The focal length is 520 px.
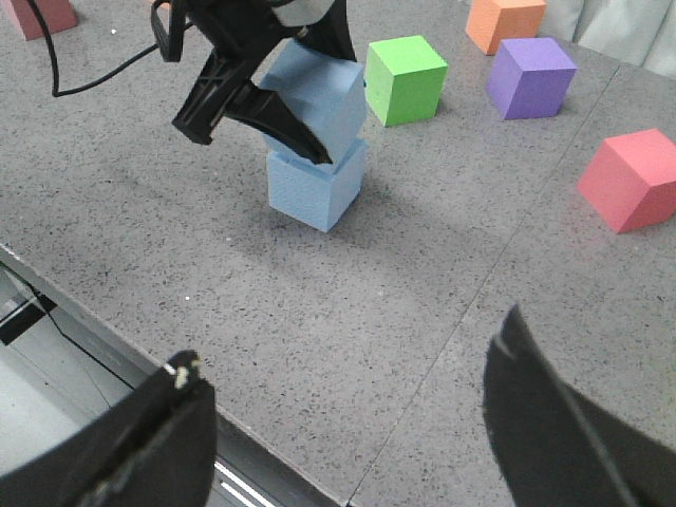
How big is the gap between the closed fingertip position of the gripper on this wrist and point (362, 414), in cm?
24.4

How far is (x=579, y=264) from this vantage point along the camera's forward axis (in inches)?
17.42

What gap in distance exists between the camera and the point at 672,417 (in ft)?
1.182

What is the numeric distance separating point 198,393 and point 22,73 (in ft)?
1.905

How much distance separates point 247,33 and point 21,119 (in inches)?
12.77

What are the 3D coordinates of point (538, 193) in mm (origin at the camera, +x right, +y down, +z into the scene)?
(193, -45, 496)

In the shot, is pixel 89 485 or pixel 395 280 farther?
pixel 395 280

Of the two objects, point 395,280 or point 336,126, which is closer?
point 336,126

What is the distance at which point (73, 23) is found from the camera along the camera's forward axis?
61.8cm

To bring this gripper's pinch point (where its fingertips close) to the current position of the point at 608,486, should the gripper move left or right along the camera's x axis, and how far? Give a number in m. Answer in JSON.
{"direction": "right", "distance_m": 0.031}

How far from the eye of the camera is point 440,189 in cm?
48.9

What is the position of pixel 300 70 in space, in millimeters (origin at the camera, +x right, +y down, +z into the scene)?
(-24, -119, 364)

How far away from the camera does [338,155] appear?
1.269ft

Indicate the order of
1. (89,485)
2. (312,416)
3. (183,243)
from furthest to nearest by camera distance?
(183,243) → (312,416) → (89,485)

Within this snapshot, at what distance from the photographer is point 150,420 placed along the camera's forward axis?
0.279 feet

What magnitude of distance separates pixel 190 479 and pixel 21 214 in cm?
40.9

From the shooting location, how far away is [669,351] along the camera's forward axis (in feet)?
1.294

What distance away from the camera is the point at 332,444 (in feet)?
1.089

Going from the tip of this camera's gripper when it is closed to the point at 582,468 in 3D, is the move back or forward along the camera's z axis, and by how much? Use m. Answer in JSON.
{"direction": "back", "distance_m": 0.044}

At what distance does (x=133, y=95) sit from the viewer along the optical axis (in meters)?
0.545

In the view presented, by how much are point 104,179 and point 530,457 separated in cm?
45.4

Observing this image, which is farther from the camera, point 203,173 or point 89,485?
point 203,173

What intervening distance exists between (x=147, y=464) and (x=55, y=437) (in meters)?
1.207

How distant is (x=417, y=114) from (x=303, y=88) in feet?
0.722

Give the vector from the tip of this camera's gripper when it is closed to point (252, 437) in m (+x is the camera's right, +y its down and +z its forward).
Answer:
(-0.055, 0.093, 0.216)

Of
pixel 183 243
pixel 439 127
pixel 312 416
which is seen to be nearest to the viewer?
pixel 312 416

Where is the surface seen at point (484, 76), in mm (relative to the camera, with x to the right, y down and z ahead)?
(176, -194, 617)
